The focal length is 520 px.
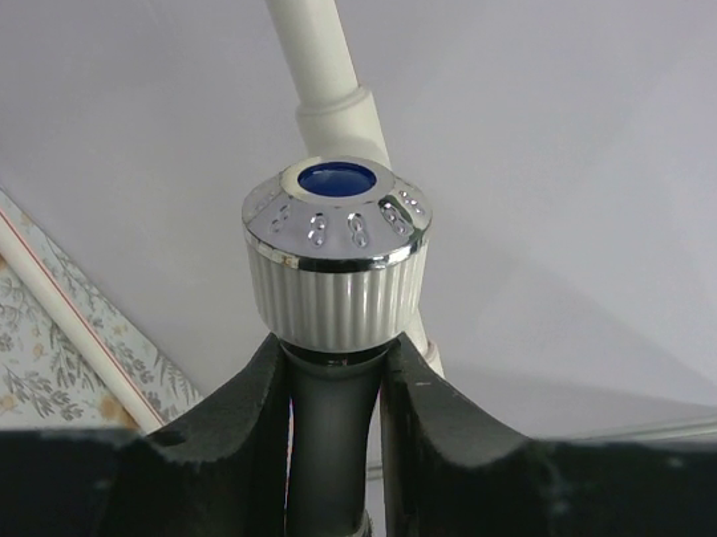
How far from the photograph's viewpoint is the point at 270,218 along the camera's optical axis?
0.325 feet

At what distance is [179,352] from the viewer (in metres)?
0.738

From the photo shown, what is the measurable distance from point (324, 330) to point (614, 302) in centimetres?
68.7

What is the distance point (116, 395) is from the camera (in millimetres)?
617

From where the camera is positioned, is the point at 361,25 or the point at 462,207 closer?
the point at 361,25

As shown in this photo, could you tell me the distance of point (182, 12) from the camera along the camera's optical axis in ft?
1.320

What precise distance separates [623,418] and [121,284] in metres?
0.872

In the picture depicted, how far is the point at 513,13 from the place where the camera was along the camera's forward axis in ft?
1.362

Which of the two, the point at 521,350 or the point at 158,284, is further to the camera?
the point at 521,350

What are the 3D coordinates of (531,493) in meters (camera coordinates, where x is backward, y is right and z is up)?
(-0.039, 0.013, -0.017)

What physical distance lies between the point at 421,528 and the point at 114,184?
1.748ft

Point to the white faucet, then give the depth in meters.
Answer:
[335, 252], 0.093 meters

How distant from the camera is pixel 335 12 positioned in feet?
0.663

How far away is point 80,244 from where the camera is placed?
22.71 inches

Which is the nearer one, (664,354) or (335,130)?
(335,130)

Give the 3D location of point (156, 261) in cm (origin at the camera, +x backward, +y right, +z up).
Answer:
(-60.4, -23.8, 0.8)

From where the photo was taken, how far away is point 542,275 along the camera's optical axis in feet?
2.126

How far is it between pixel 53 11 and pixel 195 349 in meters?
0.463
